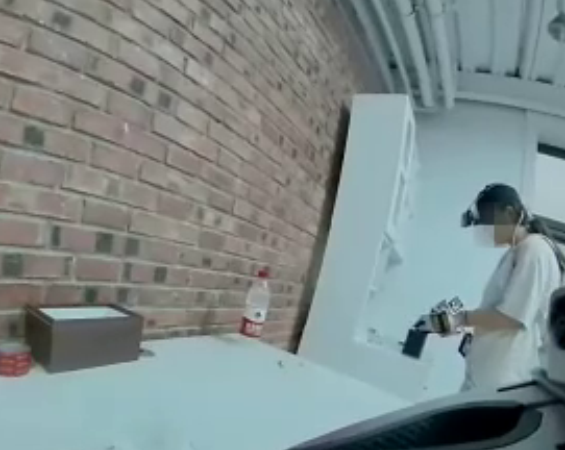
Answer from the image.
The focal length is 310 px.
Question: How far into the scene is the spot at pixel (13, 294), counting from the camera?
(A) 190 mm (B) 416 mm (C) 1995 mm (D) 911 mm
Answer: B

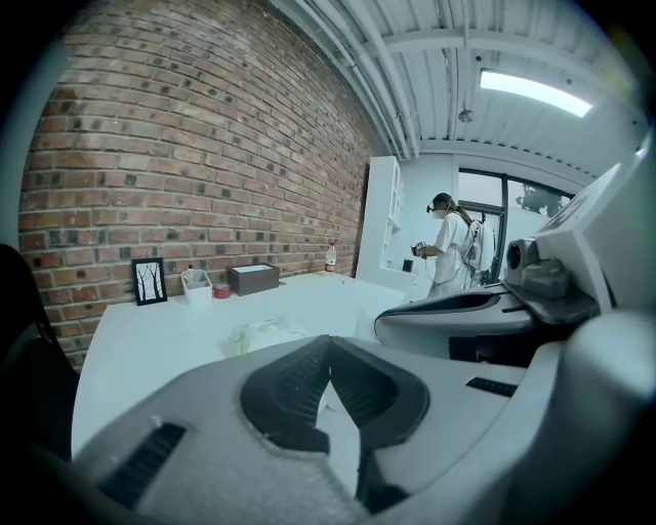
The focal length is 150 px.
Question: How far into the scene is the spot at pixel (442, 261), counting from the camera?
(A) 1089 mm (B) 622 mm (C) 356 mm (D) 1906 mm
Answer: A

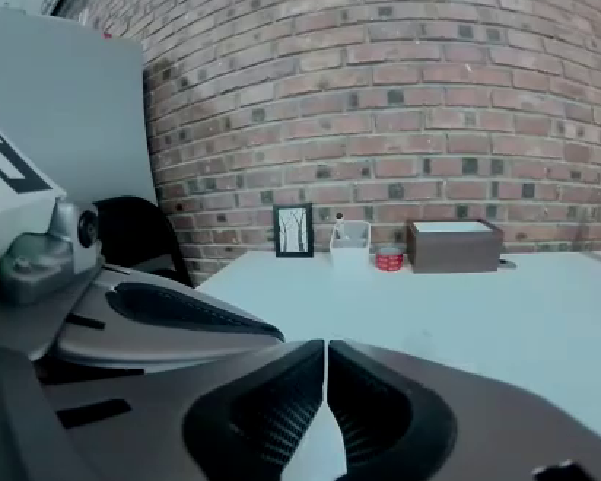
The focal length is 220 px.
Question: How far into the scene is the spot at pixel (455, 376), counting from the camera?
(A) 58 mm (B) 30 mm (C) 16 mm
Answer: A

